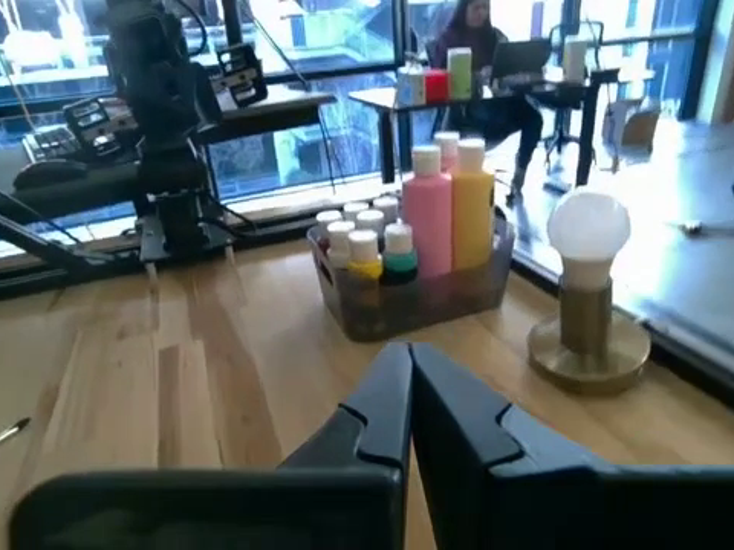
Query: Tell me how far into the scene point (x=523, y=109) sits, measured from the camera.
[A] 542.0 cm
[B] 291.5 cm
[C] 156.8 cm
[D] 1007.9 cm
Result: B
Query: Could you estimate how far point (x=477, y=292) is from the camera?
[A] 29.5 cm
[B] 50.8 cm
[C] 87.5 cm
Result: B
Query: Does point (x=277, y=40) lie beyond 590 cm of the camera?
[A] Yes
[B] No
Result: B
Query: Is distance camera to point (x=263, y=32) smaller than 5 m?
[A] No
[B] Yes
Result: B
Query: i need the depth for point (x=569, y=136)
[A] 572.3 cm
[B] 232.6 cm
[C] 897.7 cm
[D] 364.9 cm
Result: D
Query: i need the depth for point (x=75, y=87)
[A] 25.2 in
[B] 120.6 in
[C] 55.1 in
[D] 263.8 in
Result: B
